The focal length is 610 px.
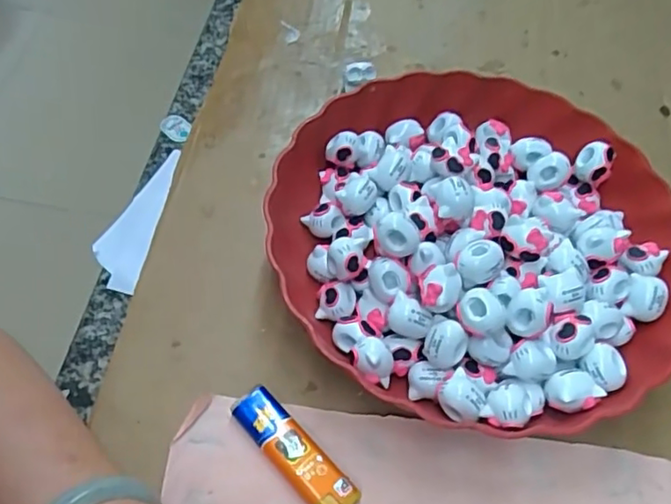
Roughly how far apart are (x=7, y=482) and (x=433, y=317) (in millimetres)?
218

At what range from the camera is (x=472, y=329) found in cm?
31.4

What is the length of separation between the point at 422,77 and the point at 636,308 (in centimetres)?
20.0

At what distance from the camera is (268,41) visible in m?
0.495

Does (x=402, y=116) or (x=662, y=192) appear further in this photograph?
(x=402, y=116)

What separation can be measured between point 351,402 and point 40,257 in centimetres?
129.7

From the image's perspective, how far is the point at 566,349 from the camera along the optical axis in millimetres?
317

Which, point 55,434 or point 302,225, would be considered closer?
point 55,434

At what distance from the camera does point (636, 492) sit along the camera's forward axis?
1.065 feet

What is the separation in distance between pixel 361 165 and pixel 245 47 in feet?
0.536

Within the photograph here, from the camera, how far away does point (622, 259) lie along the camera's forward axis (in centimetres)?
36.7

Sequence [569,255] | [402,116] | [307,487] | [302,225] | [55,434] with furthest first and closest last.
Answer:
1. [402,116]
2. [302,225]
3. [569,255]
4. [307,487]
5. [55,434]

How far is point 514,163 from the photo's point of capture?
15.86 inches

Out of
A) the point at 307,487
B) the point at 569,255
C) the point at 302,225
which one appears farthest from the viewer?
the point at 302,225

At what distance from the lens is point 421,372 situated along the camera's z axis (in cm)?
33.0

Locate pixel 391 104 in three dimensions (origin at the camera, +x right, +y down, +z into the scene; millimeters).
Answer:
(38, -101, 419)

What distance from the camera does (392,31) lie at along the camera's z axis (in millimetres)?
516

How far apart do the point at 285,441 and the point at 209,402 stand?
0.049 metres

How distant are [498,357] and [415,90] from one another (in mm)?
195

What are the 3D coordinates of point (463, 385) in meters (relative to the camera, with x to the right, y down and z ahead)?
(0.065, 0.068, 0.309)

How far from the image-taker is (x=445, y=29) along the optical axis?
0.514m

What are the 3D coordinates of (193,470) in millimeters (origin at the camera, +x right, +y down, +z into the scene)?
(-74, 113, 307)
